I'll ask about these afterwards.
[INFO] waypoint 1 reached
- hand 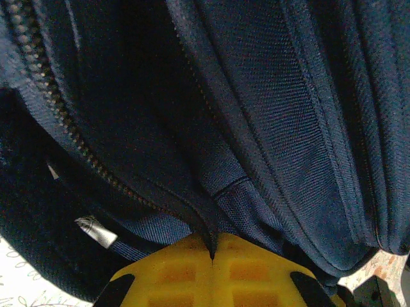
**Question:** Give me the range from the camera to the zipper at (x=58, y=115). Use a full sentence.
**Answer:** Looking through the camera, the zipper at (x=58, y=115) is about 57 mm away.

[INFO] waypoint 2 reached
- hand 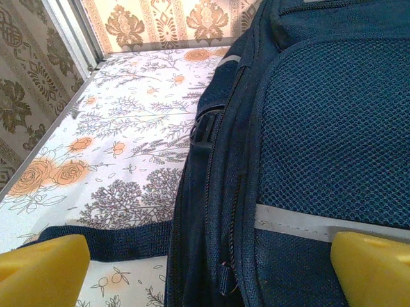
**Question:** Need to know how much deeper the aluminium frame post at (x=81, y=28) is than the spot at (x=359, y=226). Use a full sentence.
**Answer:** The additional distance from the camera to the aluminium frame post at (x=81, y=28), beyond the spot at (x=359, y=226), is 316 mm.

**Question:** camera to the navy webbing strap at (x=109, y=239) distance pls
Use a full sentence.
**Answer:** The image puts the navy webbing strap at (x=109, y=239) at a depth of 182 mm.

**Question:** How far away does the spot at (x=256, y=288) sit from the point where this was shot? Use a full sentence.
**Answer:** The camera sees the spot at (x=256, y=288) at a depth of 86 mm.

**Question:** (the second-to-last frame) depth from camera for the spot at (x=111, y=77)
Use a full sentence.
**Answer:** The z-distance from the camera to the spot at (x=111, y=77) is 69 mm.

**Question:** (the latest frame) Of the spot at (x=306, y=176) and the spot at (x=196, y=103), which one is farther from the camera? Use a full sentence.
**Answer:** Between the spot at (x=196, y=103) and the spot at (x=306, y=176), the one lying at greater depth is the spot at (x=196, y=103).

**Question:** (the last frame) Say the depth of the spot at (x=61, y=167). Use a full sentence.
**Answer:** The spot at (x=61, y=167) appears at a camera distance of 245 mm.

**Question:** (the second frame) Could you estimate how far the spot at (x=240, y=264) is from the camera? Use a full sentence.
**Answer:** The spot at (x=240, y=264) is at a depth of 87 mm.

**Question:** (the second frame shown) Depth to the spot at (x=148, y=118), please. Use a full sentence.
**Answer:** The distance between the lens and the spot at (x=148, y=118) is 282 mm.

